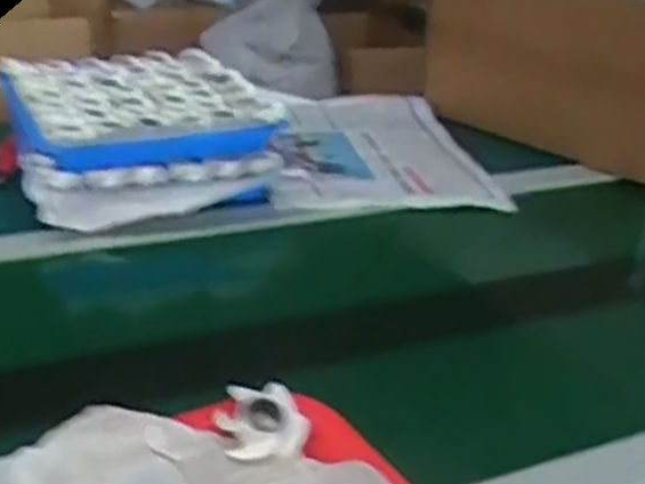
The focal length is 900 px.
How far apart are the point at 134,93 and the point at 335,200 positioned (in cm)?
25.9

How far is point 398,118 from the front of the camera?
1234mm

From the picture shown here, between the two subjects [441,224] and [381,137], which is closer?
[441,224]

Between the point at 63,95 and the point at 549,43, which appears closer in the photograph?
the point at 63,95

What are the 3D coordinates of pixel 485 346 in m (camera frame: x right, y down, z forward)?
(0.170, 0.109, 0.940)

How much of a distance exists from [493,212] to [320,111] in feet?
1.197

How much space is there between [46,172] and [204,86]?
0.793 ft

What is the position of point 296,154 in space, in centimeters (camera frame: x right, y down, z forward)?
(-3.2, -10.6, 109.7)

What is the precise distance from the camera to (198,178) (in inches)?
36.64

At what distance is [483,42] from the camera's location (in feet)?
4.463

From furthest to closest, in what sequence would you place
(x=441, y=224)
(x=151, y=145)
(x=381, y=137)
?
(x=381, y=137)
(x=441, y=224)
(x=151, y=145)

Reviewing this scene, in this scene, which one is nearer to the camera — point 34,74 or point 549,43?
point 34,74

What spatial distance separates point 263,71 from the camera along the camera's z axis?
7.809 feet

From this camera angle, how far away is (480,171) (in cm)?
109.6

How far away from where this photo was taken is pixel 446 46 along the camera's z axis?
1.445 meters

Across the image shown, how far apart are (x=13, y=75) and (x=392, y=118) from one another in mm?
494

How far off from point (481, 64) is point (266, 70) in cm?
108.7

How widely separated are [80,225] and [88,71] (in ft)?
1.042

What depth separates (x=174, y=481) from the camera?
439mm

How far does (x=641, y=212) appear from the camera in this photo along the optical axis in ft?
3.644

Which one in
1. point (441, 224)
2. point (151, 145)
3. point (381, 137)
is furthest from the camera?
point (381, 137)

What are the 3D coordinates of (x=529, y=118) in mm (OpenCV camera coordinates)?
(313, -188, 1365)

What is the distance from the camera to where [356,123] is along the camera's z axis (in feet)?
4.056
